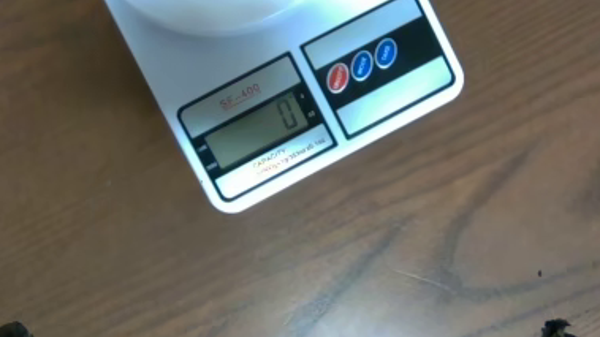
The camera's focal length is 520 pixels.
What is the distance between the camera and pixel [306, 283]? No need to be exact.
Answer:
Approx. 11 in.
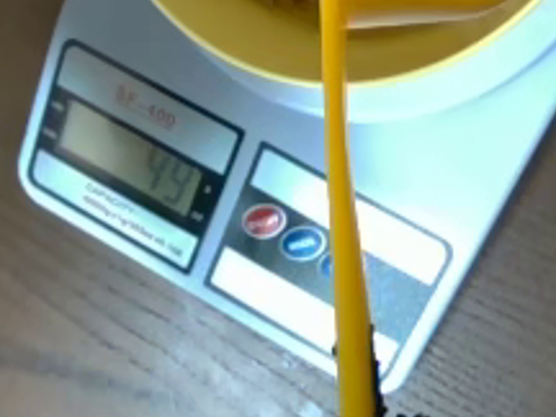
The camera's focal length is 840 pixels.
What is the distance between the camera and pixel [279, 279]? No need to be exact.
Answer:
Approx. 11 in.
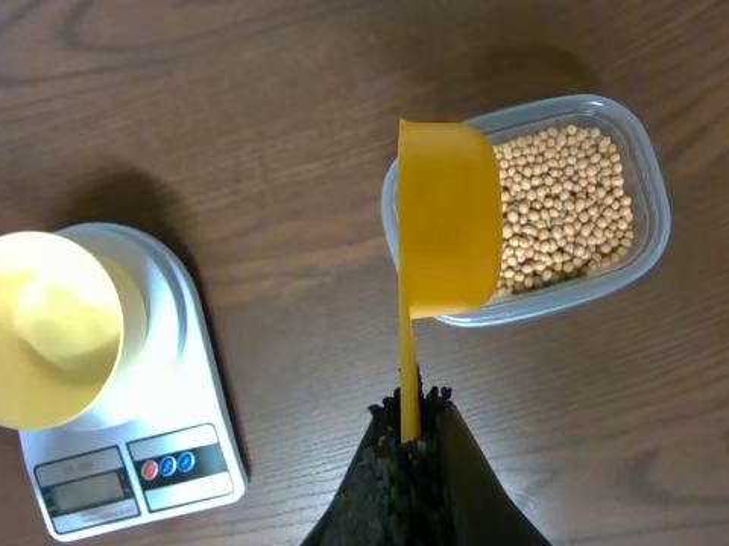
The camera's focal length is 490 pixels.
What is the distance between the camera and pixel [233, 264]? No need to be exact.
Answer:
Approx. 15 in.
